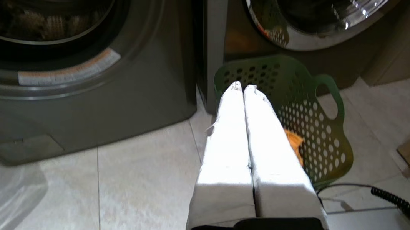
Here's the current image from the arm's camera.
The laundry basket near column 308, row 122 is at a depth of 71.4 cm.
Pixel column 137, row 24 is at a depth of 60.9 cm.
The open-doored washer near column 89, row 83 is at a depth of 67.6 cm.
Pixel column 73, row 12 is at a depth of 96.2 cm.
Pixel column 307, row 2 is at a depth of 62.6 cm.
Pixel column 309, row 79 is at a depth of 69.0 cm.
